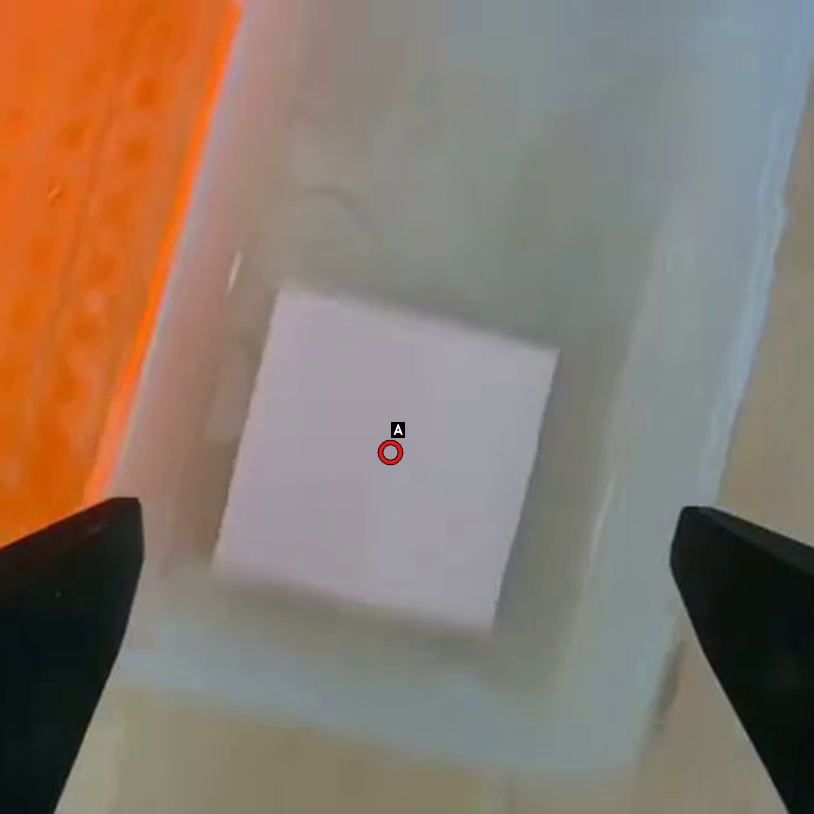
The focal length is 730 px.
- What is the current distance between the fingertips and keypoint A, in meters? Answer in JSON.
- {"estimate_m": 0.090}
